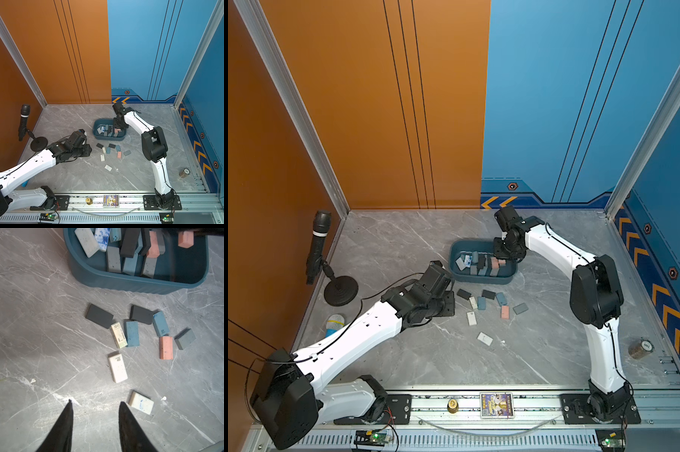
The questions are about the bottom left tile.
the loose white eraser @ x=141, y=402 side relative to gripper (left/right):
right
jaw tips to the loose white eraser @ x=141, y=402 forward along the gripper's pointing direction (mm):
92
